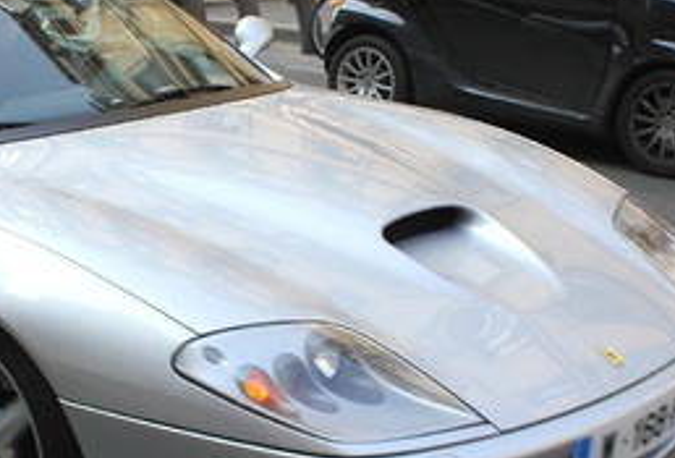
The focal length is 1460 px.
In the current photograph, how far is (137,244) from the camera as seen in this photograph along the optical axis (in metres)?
3.15

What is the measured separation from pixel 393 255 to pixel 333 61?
22.5ft

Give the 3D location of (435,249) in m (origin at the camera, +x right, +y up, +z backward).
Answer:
(0.23, -0.05, -3.42)

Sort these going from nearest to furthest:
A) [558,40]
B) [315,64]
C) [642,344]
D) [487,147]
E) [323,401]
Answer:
[323,401], [642,344], [487,147], [558,40], [315,64]

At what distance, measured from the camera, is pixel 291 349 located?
286cm

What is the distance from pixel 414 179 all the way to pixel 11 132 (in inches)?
42.6

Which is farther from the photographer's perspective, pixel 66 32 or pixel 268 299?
pixel 66 32

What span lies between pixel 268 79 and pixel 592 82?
4.40m

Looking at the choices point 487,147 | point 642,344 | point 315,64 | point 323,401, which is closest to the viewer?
point 323,401

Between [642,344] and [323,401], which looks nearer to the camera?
[323,401]

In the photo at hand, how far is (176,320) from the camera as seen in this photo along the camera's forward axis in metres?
2.89

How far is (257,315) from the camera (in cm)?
292

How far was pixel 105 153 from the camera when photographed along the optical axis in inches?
147

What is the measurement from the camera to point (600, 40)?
868 cm

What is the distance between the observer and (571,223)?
377cm

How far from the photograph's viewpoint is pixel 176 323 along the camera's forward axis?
2882 millimetres

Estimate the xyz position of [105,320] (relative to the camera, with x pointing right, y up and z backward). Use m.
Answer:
(-0.47, -0.19, -2.93)

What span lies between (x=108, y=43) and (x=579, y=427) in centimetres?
212

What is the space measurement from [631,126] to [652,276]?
5163 mm

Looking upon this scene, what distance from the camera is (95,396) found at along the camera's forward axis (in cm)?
291

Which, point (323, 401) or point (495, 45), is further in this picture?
point (495, 45)

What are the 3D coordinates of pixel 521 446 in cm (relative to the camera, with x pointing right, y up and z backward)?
(36, -42, -286)

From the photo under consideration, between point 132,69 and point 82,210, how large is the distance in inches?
44.2
